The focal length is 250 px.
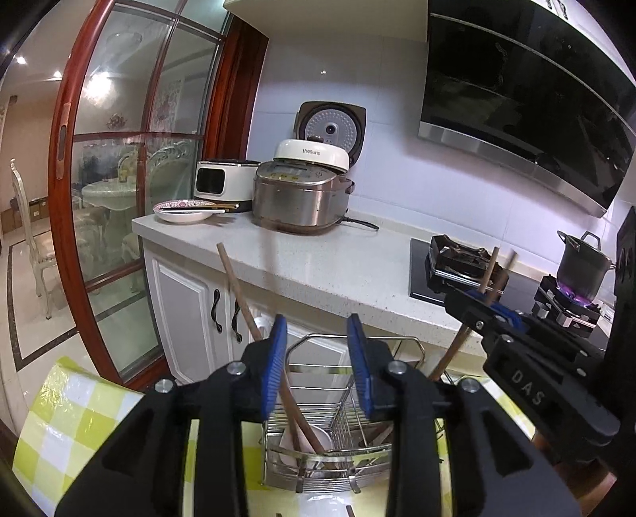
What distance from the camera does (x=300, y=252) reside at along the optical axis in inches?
21.35

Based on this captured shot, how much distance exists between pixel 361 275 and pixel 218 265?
0.951 feet

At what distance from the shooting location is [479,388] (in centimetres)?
6.0

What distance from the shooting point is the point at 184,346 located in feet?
2.335

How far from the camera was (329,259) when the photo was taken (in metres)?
0.535

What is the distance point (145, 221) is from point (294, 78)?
2.697ft

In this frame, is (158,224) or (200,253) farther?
(158,224)

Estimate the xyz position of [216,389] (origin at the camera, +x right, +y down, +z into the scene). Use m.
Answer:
(-0.032, 0.041, 0.066)

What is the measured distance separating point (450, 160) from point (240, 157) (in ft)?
2.881

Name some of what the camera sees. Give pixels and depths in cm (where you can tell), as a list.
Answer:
- wire utensil rack (318, 449)
- counter (318, 263): 50.5 cm
- wooden stick (239, 295)
- green-checked cloth (80, 418)

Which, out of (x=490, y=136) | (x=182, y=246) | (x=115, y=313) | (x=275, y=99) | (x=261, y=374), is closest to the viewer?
(x=261, y=374)

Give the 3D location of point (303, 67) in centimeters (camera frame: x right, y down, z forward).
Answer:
(-6.0, -83.4, 80.7)

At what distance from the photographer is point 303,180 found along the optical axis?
0.583 m

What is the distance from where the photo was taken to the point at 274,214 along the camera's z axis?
624 millimetres

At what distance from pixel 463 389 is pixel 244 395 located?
71 millimetres

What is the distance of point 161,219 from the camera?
0.617 metres

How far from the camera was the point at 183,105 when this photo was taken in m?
0.735

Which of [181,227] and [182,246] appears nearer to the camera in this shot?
[182,246]
